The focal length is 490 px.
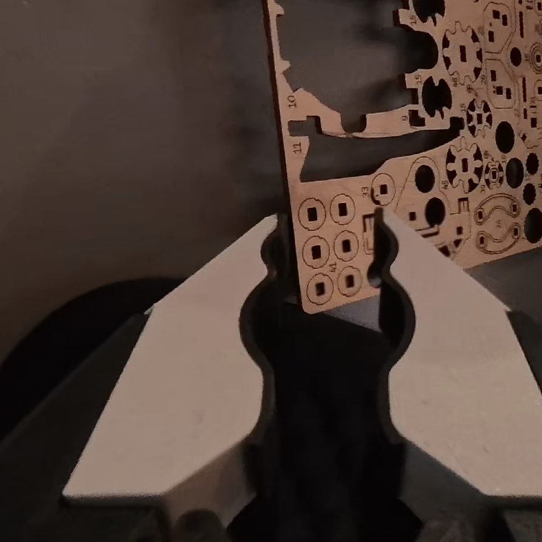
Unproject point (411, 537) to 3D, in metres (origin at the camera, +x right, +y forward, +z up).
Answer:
(0.053, 0.176, -0.098)

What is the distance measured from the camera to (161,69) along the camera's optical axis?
0.142 metres

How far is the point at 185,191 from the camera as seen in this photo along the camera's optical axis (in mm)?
149

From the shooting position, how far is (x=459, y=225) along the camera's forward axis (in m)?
0.185

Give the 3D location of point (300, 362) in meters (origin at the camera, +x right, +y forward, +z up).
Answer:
(0.011, 0.156, -0.029)

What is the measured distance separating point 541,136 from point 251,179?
14.1 centimetres

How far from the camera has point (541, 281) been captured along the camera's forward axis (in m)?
0.222

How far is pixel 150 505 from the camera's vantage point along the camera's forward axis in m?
0.067

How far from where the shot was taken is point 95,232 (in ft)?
0.461

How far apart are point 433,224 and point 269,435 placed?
129mm

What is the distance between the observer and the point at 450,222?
0.182m

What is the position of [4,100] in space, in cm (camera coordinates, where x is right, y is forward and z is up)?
(-6.4, 12.9, 4.2)

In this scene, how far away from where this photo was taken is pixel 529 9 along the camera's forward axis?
194 mm

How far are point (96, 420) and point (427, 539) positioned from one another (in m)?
0.050

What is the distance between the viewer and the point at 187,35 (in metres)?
0.144
